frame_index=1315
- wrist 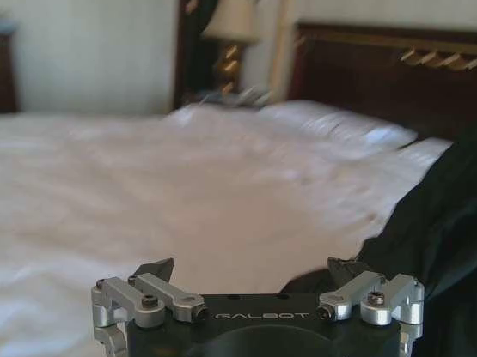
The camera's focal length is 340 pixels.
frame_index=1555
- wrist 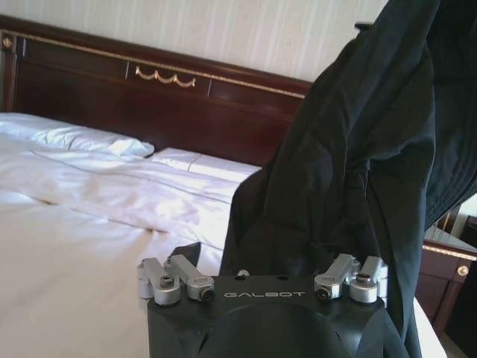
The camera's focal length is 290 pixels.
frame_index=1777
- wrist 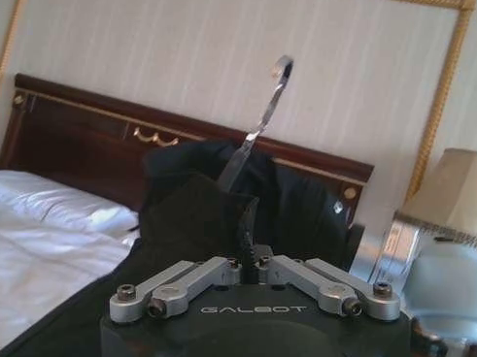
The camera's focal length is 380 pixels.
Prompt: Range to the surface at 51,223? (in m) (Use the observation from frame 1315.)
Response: roughly 0.68 meters

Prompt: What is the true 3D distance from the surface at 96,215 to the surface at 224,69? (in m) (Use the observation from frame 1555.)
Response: roughly 1.20 meters

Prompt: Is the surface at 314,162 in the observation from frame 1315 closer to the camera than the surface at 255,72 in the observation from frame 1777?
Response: yes

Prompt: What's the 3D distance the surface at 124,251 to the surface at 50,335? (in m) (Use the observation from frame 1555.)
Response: roughly 0.23 meters

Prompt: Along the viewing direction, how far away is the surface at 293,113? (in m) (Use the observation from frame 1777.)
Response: roughly 1.82 meters

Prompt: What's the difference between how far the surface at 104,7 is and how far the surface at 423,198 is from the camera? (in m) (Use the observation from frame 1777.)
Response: roughly 0.59 meters

